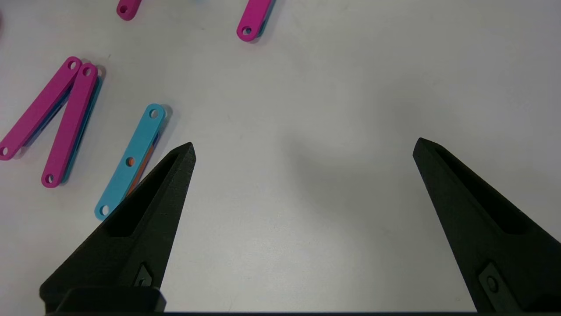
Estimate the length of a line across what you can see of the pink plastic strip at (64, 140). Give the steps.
Real span ≈ 12.9 cm
Opposite edges: (49, 187), (91, 63)
Span in the image = √((91 - 49)² + (187 - 63)²) = 131 px
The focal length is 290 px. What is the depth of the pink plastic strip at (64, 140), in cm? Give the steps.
Depth = focal length × real span / span in the image = 290 × 12.9 / 131 = 28.6 cm
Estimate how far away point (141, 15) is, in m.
0.298
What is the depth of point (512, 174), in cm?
22.6
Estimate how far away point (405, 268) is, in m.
0.227
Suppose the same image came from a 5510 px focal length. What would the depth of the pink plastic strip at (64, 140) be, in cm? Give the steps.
Depth = focal length × real span / span in the image = 5510 × 12.9 / 131 = 542.6 cm
